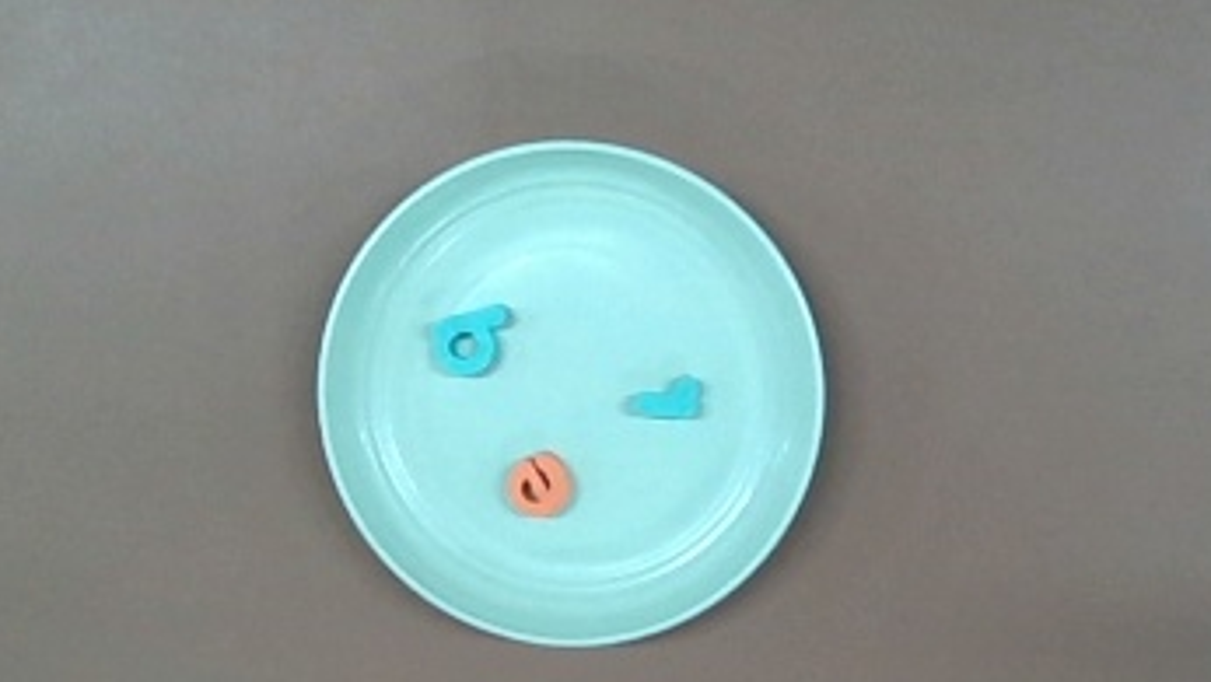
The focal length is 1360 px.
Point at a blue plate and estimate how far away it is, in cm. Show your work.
Location: (568, 302)
Edges: (320, 395), (824, 395)
Apparent span = 824 - 320 = 504 px
Actual span ≈ 19.9 cm
Distance = focal length * actual span / apparent span = 1360 * 19.9 / 504 = 53.7 cm
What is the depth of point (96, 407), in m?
0.57
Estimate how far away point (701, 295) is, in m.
0.54
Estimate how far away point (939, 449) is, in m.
0.55
